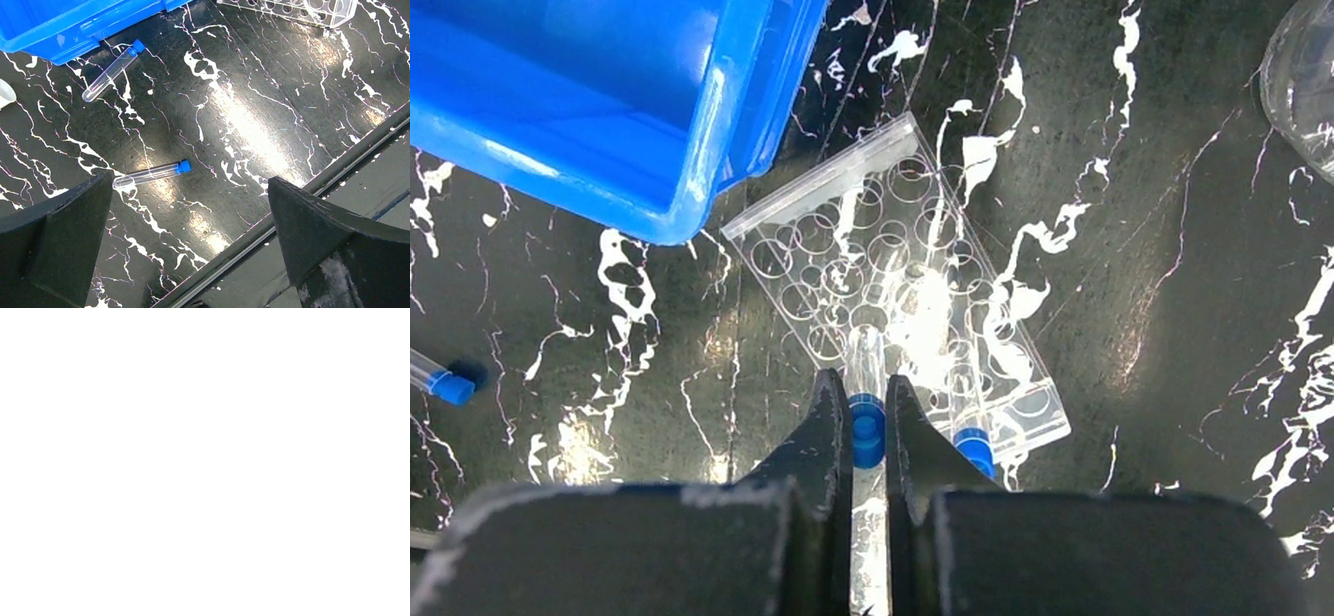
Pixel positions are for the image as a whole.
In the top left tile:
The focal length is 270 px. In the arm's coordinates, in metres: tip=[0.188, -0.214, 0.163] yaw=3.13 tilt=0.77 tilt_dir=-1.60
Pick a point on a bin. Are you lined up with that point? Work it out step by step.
Bin: pixel (78, 14)
Going straight down, the gripper lands at: (190, 150)
Gap right in the image ≈ -0.089 m
Gap up in the image ≈ 0.114 m
Image right, in the arm's axes = (cos(yaw), sin(yaw)) = (cos(3.13), sin(3.13)) = (-1.000, 0.012)
Image up, in the arm's axes = (-sin(yaw), cos(yaw)) = (-0.012, -1.000)
Move = gap right × image right + gap up × image up = -0.089 × (-1.000, 0.012) + 0.114 × (-0.012, -1.000) = (0.088, -0.115) m
Target = tip + move = (0.188, -0.214) + (0.088, -0.115) = (0.276, -0.329) m
Length of the move = √(0.088² + (-0.115)²) = 0.145 m
Lined up (within 0.02 m)? 0.145 ≥ 0.02, so no
